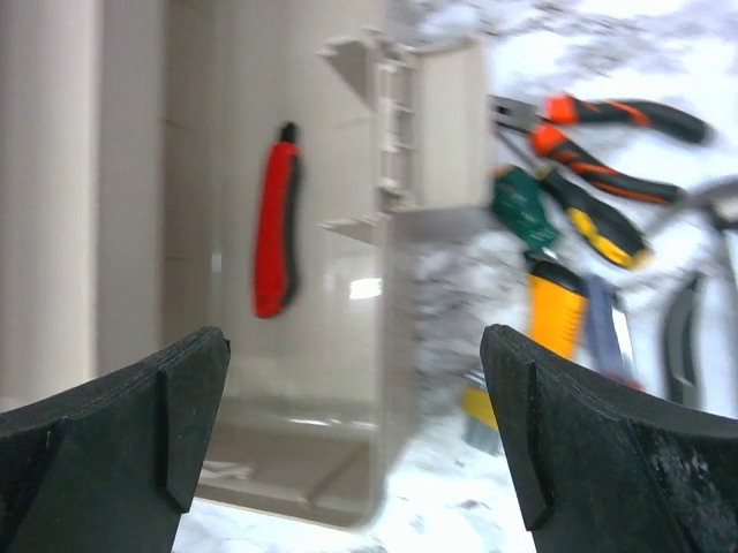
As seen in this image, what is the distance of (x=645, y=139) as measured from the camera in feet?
0.938

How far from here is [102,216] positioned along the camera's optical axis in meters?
0.235

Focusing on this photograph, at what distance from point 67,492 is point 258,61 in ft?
1.300

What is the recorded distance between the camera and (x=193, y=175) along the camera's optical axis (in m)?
0.386

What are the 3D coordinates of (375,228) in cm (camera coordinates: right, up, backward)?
(0.2, 2.6, -23.6)

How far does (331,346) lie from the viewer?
1.181 feet

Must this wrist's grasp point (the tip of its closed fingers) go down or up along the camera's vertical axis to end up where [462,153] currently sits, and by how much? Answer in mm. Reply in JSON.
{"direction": "up", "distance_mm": 85}

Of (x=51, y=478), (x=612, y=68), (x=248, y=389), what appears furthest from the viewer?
(x=248, y=389)

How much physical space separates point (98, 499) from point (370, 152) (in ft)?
1.011

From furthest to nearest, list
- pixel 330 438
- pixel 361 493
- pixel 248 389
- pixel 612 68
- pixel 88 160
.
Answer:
pixel 248 389 → pixel 330 438 → pixel 612 68 → pixel 361 493 → pixel 88 160

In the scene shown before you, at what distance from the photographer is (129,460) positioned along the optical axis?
8.9 centimetres

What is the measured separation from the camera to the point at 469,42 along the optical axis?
23.4cm

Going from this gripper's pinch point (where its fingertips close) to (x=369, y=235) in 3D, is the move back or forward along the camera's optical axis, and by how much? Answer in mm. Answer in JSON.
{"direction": "forward", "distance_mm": 128}

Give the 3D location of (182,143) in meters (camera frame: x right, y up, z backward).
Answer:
(-0.158, 0.113, -0.375)

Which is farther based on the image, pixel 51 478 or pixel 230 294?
pixel 230 294

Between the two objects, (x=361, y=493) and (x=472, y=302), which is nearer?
(x=361, y=493)

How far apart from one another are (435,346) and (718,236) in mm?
189

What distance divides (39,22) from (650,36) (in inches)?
15.66

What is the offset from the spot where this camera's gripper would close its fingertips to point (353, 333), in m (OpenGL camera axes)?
(-0.008, -0.023, -0.204)

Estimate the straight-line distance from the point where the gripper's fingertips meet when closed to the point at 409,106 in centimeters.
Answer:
14.9

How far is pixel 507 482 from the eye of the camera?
0.310 meters

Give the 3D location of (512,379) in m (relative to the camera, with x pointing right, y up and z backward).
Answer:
(0.037, -0.027, -0.120)

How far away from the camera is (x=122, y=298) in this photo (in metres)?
0.246

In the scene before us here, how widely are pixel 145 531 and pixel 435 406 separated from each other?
10.11 inches

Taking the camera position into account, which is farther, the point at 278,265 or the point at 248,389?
the point at 248,389

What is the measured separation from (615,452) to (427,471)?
0.286m

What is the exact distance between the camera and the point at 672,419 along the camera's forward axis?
2.74 inches
